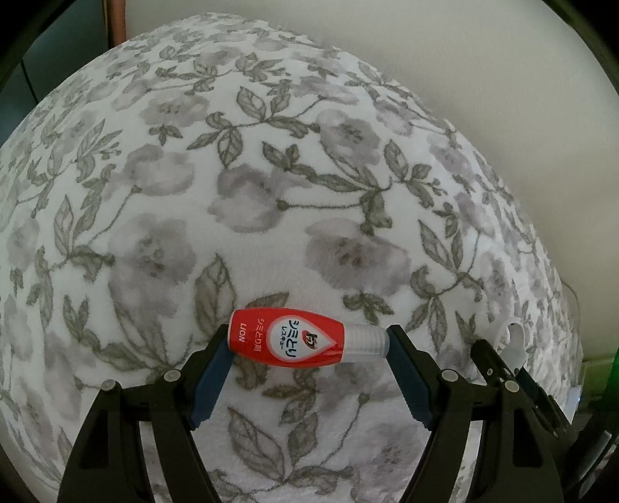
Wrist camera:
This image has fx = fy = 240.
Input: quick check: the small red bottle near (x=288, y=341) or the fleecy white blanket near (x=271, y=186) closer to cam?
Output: The small red bottle.
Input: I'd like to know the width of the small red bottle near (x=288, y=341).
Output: 2.5 cm.
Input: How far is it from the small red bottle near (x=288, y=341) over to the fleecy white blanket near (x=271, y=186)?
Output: 10.7 cm.
